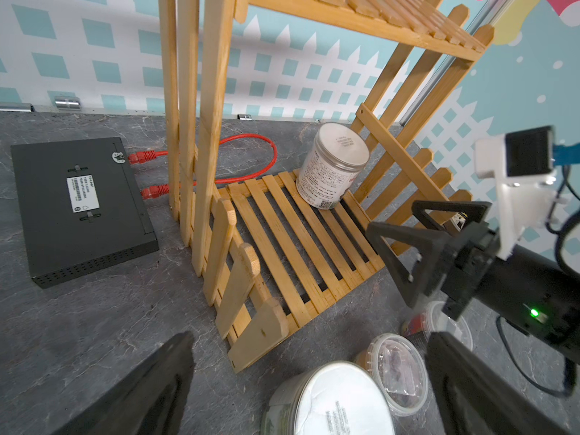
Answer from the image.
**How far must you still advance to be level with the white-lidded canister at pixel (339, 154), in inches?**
10.6

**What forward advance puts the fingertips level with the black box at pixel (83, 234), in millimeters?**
146

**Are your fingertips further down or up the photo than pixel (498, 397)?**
up

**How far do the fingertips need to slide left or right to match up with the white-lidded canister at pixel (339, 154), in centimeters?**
right by 4.4

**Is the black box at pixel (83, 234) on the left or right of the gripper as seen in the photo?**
left

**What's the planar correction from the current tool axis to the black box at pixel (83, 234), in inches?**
left by 8.9, then down by 1.7

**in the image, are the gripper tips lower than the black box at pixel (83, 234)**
yes

